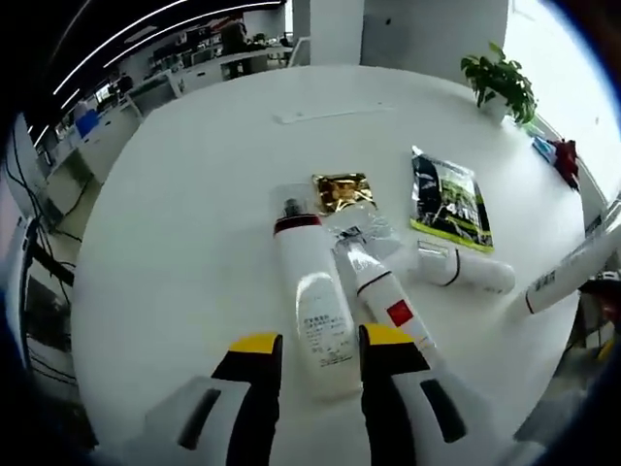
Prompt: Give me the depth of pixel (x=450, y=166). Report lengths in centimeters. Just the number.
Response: 25.6

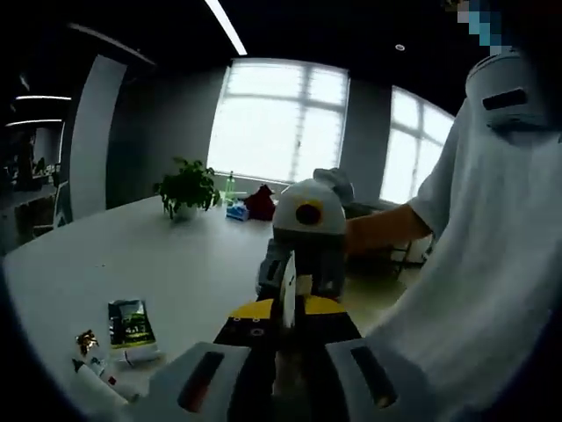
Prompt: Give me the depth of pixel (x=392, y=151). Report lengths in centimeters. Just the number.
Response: 220.4

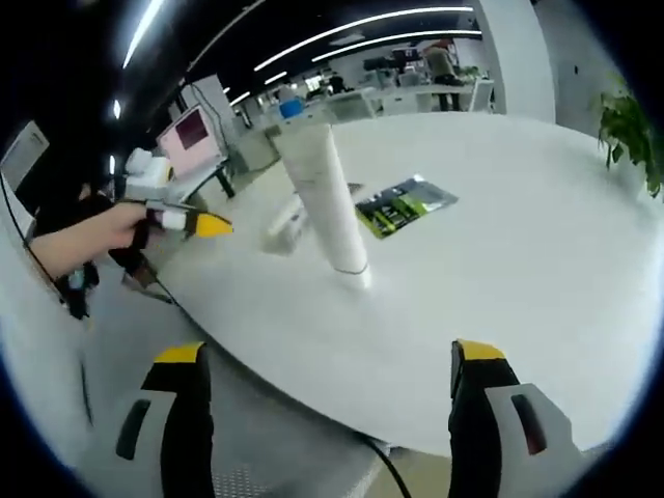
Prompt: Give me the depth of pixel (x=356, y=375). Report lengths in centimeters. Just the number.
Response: 18.6

